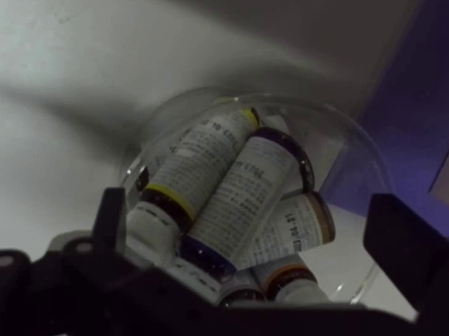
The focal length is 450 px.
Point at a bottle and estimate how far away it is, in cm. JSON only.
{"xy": [272, 157], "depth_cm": 17.7}
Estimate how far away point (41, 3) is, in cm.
20.3
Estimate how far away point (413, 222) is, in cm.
13.4
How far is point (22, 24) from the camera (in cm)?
20.4
